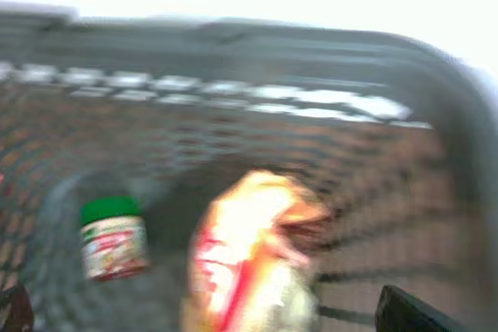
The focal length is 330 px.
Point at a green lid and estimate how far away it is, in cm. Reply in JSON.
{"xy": [112, 207], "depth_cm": 37.6}
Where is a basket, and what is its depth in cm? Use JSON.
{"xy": [73, 110], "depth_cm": 29.7}
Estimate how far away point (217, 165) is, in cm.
36.4
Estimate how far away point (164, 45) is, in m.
0.217
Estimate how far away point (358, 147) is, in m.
0.272
